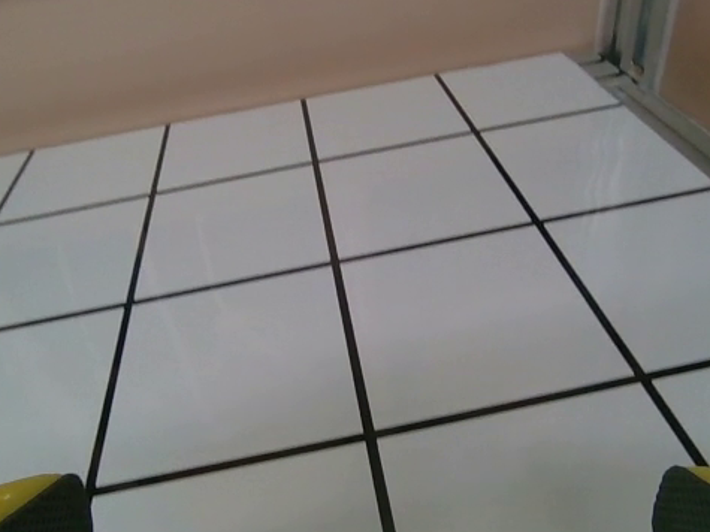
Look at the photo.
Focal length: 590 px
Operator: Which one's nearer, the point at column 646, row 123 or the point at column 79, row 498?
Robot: The point at column 79, row 498
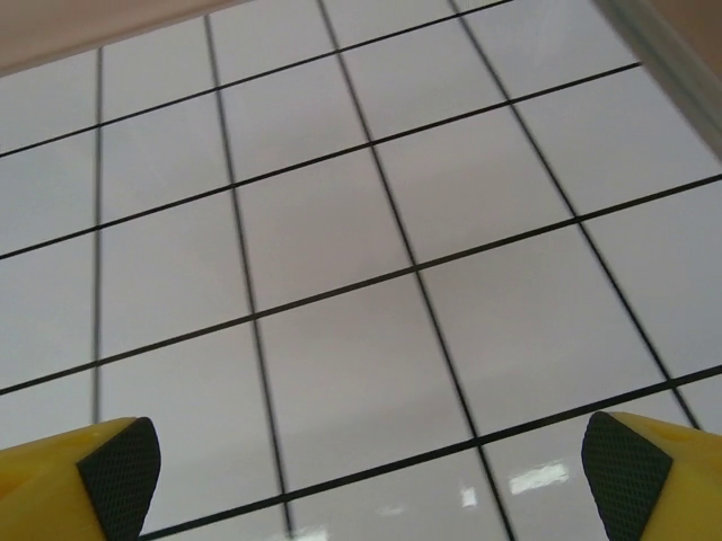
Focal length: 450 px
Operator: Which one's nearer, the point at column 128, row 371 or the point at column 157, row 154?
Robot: The point at column 128, row 371
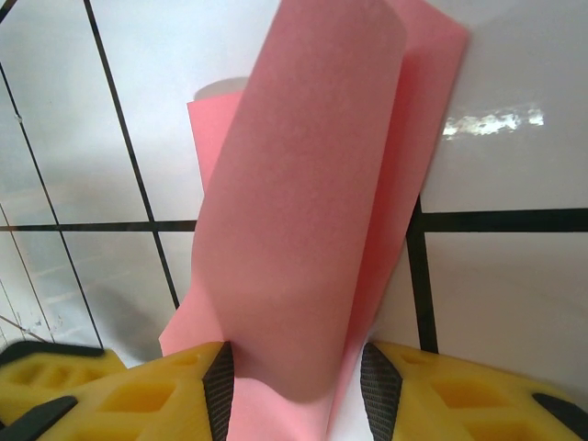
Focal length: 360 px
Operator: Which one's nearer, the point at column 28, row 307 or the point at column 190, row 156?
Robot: The point at column 190, row 156
